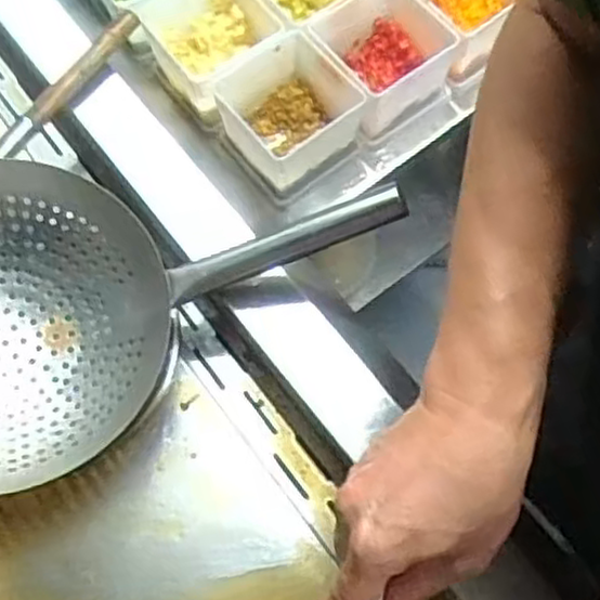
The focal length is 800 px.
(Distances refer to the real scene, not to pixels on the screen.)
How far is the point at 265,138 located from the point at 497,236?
1.474 feet

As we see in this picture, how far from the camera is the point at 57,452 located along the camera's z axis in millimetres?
681

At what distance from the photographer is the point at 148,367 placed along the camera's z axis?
0.704 metres

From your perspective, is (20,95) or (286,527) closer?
(286,527)

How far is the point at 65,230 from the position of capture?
29.70 inches

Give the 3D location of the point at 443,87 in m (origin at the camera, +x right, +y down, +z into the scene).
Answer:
(0.153, -0.226, 0.844)

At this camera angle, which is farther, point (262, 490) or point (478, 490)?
point (262, 490)

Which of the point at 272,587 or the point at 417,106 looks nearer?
the point at 272,587

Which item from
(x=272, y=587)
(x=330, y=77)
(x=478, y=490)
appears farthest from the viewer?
(x=330, y=77)

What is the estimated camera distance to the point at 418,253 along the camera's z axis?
4.005ft

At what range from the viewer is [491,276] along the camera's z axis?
0.427 m

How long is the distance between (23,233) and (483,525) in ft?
1.725

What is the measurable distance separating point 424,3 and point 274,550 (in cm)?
55.5

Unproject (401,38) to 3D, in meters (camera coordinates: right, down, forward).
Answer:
(0.110, -0.283, 0.856)

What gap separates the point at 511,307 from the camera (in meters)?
0.418

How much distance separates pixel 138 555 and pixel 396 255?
63.3 centimetres

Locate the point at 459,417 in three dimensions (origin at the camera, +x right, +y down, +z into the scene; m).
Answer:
(0.081, 0.059, 0.412)

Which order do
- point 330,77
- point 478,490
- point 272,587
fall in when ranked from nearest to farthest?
1. point 478,490
2. point 272,587
3. point 330,77

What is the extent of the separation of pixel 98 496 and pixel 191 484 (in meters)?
0.082

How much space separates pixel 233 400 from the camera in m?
0.738

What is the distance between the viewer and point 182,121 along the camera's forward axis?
32.41 inches

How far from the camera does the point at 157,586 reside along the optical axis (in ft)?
2.250

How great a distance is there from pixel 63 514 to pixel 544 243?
49.2 cm
